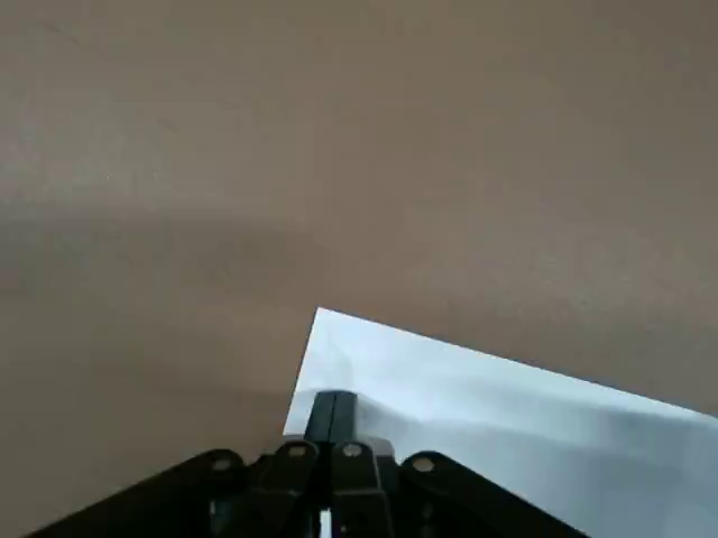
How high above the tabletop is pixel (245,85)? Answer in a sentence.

Its height is 0.0 cm.

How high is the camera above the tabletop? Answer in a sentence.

The camera is at 15.7 cm.

